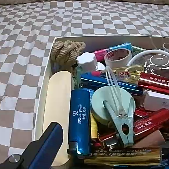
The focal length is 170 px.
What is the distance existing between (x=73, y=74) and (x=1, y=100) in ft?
0.614

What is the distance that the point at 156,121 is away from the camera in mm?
151

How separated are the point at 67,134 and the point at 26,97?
0.201 meters

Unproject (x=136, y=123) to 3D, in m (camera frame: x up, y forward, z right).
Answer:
(-0.039, 0.155, 0.051)

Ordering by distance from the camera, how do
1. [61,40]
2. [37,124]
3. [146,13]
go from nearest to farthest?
[37,124], [61,40], [146,13]

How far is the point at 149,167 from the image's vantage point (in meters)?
0.124

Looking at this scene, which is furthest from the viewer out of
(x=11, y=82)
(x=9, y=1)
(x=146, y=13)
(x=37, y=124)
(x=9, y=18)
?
(x=9, y=1)

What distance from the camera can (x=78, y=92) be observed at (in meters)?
0.188

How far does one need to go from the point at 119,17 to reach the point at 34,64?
40.9 centimetres

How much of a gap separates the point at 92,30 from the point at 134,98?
404 millimetres

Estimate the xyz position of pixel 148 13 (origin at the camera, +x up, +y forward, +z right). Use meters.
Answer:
(0.340, 0.689, 0.292)

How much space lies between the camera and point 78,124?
6.14 inches

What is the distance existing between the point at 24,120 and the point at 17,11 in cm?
62.1

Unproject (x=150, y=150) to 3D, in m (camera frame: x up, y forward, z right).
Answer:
(-0.057, 0.125, 0.054)

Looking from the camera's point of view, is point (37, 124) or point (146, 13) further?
point (146, 13)

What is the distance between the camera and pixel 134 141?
0.478ft

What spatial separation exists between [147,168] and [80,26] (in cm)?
52.5

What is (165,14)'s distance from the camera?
707mm

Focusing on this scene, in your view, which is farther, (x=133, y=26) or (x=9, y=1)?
(x=9, y=1)

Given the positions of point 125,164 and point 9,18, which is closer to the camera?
point 125,164

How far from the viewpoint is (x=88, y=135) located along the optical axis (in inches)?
5.94

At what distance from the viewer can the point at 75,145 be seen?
5.50 inches

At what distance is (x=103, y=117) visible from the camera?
163 mm
